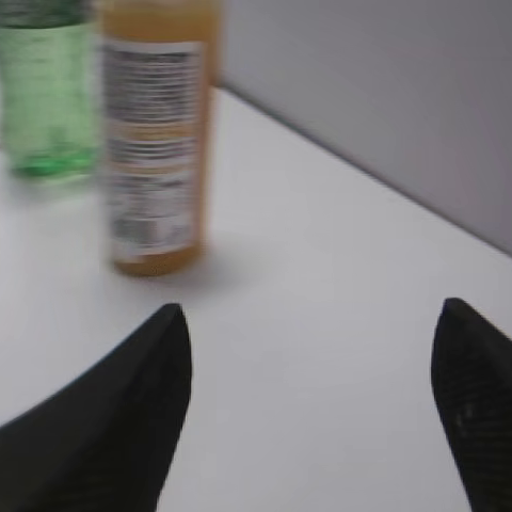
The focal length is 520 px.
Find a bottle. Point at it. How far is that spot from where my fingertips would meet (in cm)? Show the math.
Where the fingertips would meet: at (316, 346), depth ≈ 12.1 cm
Bottle: at (161, 43), depth ≈ 21.0 cm
Ahead = object depth − fingertip depth = 21.0 − 12.1 = 8.9 cm
Right of the fingertips ≈ -6.2 cm
Down from the fingertips ≈ -10.3 cm
Total distance = √(ahead² + right² + down²) = √(8.9² + (-6.2)² + (-10.3)²) = 15.0 cm
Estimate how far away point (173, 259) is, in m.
0.271
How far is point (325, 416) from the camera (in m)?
0.206
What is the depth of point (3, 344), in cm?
22.5
